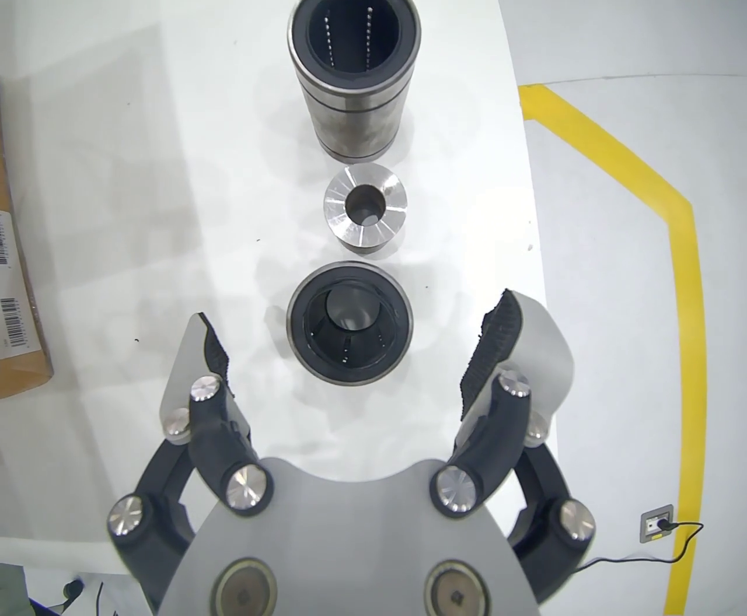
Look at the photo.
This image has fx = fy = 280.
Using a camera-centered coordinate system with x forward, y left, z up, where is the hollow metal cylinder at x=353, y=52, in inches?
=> (5.1, 0.2, 4.7)
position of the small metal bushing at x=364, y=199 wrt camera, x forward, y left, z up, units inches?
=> (5.0, 0.0, 1.8)
